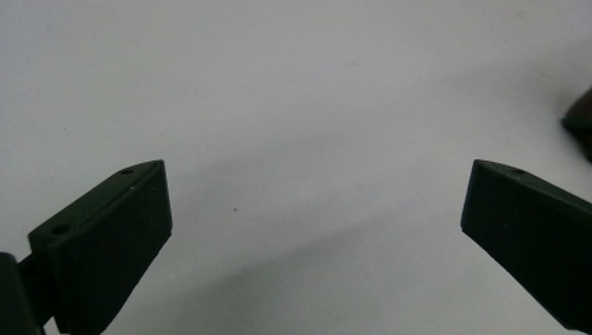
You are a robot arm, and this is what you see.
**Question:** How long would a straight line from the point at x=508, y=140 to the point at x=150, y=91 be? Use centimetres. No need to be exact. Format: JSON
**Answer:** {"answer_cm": 21}

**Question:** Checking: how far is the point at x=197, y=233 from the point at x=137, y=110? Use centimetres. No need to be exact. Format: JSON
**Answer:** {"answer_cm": 7}

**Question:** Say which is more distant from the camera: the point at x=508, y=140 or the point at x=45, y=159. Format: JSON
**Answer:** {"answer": "point at x=508, y=140"}

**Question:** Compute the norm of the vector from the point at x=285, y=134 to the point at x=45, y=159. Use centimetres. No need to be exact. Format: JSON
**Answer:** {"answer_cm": 11}

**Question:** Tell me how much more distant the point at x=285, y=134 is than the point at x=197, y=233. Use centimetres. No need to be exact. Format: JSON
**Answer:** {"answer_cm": 3}

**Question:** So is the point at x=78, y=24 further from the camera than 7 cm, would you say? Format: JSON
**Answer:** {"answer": true}

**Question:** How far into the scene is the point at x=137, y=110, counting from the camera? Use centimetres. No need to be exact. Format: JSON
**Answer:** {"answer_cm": 15}

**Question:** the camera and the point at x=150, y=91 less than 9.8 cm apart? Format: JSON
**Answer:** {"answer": false}

